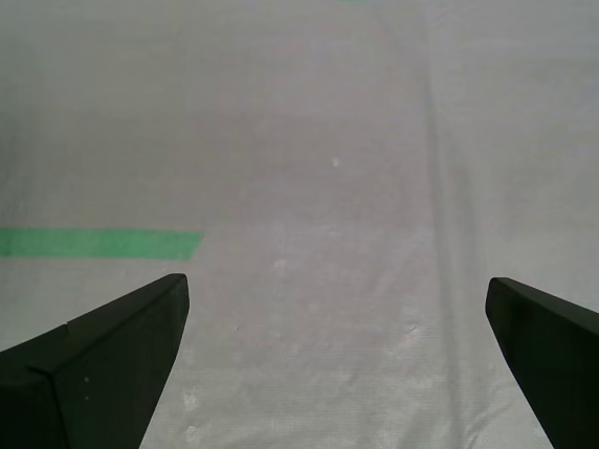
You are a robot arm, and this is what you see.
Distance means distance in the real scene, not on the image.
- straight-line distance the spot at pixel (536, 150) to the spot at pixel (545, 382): 25.9 centimetres
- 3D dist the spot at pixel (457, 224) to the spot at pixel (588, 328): 21.0 centimetres
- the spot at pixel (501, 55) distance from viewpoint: 31.2 centimetres
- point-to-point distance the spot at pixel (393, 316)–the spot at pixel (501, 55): 22.3 centimetres
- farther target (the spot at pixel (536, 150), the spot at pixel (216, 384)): the spot at pixel (536, 150)
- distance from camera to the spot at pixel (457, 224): 27.6 centimetres
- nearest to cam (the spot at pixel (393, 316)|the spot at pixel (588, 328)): the spot at pixel (588, 328)
